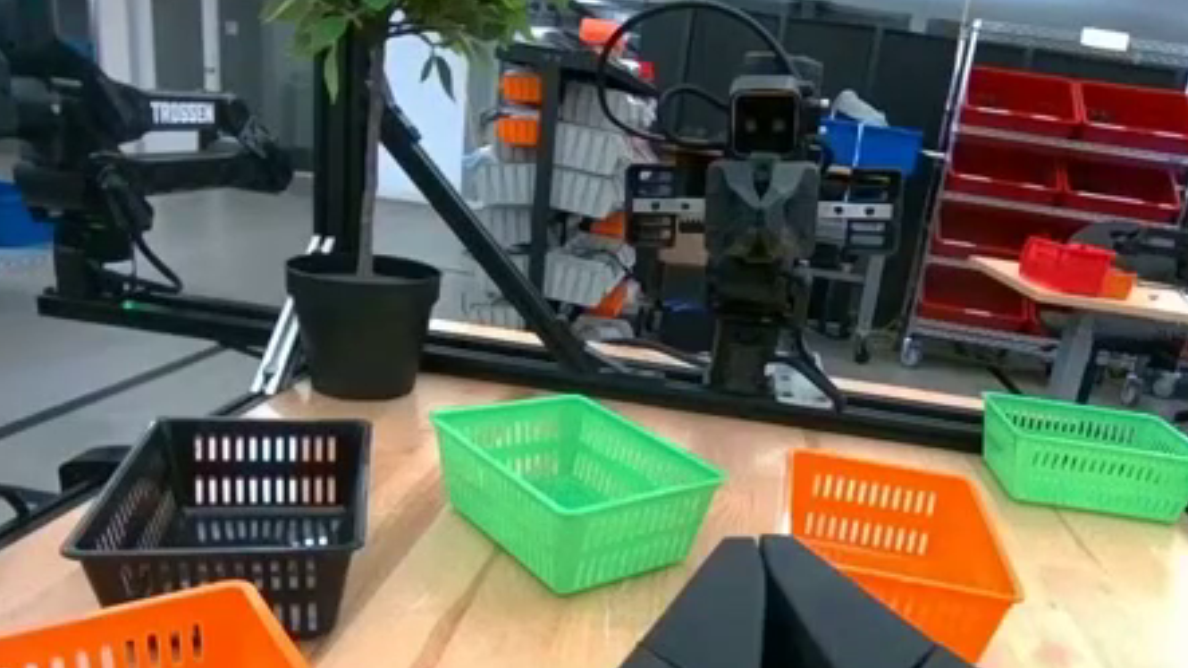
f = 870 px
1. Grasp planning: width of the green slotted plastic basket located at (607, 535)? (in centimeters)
Around 16.3 centimetres
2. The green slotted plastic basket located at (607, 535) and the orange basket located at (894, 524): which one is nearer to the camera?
The green slotted plastic basket
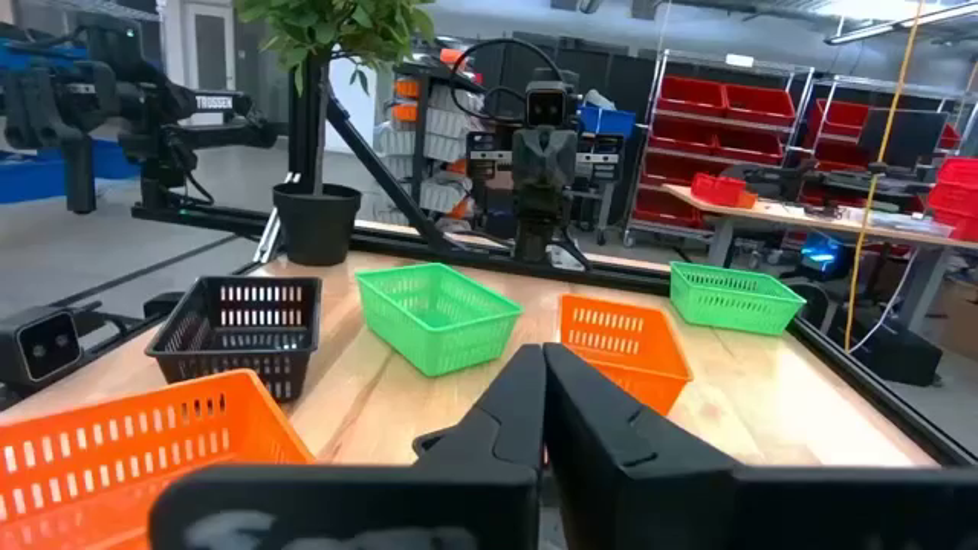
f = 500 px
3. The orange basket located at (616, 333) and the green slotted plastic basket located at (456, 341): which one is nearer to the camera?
The green slotted plastic basket
